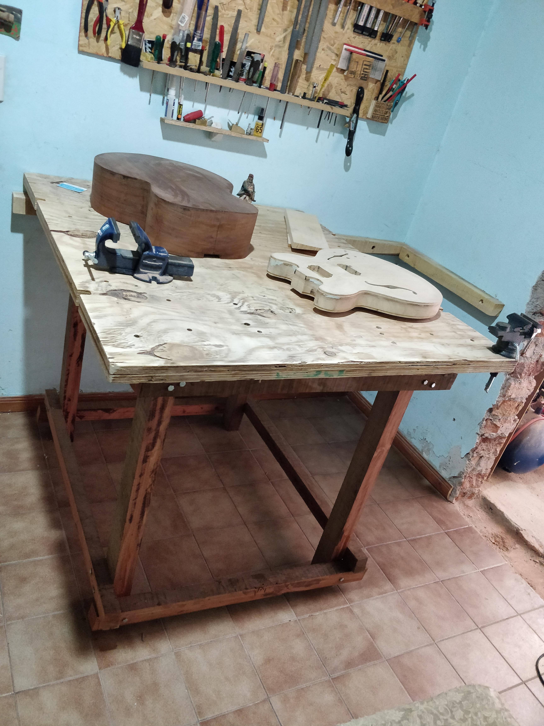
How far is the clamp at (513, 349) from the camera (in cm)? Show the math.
Opposite edges: (541, 327), (485, 384)
Real span across the view ≈ 23.8 cm
Apparent span = √((541 - 485)² + (384 - 327)²) = 80 px
Focal length ≈ 500 px
Distance from the camera = focal length · real span / apparent span = 500 · 23.8 / 80 = 148.8 cm
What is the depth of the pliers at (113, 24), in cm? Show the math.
Opposite edges: (119, 7), (119, 48)
Real span across the view ≈ 12.3 cm
Apparent span = 48 - 7 = 41 px
Distance from the camera = focal length · real span / apparent span = 500 · 12.3 / 41 = 150.0 cm
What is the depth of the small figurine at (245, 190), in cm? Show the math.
Opposite edges: (249, 173), (249, 202)
Real span across the view ≈ 12.2 cm
Apparent span = 202 - 173 = 29 px
Distance from the camera = focal length · real span / apparent span = 500 · 12.2 / 29 = 210.3 cm
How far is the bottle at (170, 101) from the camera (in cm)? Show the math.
Opposite edges: (173, 87), (168, 118)
Real span across the view ≈ 11.5 cm
Apparent span = √((173 - 168)² + (118 - 87)²) = 31 px
Distance from the camera = focal length · real span / apparent span = 500 · 11.5 / 31 = 185.5 cm
